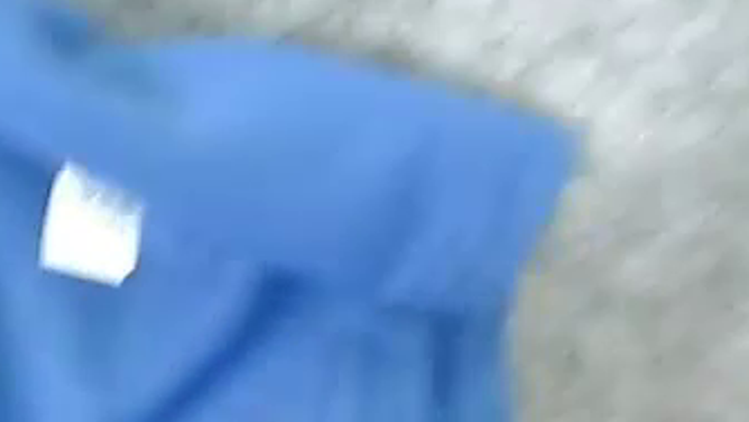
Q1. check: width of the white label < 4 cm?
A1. Yes.

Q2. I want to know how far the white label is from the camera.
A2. Approx. 18.8 cm.

